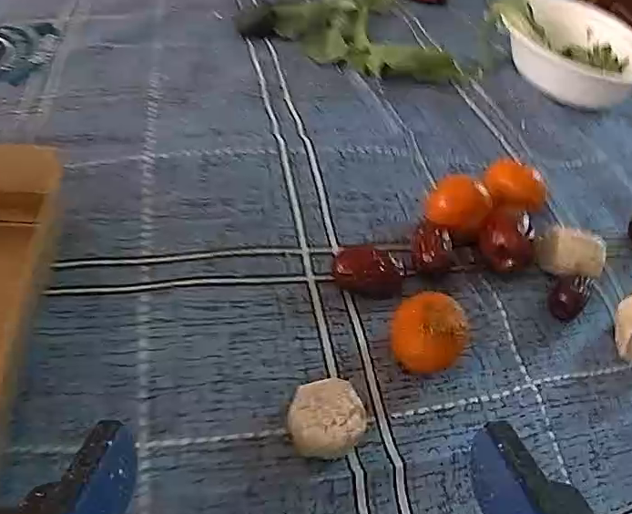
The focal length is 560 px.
nearer to lens (the spot at pixel [413, 379] / the spot at pixel [351, 123]) = The spot at pixel [413, 379]
the spot at pixel [359, 256] z distance from camera = 0.240 metres
the spot at pixel [263, 463]-the spot at pixel [483, 221] closer to camera = The spot at pixel [263, 463]
depth reading for the spot at pixel [289, 315] = 0.227 metres
the spot at pixel [593, 429] z distance from camera = 0.208 metres
the spot at pixel [351, 123] / the spot at pixel [483, 221] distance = 0.115 metres
est. distance the spot at pixel [593, 429] to the spot at pixel [413, 379] = 0.083 metres
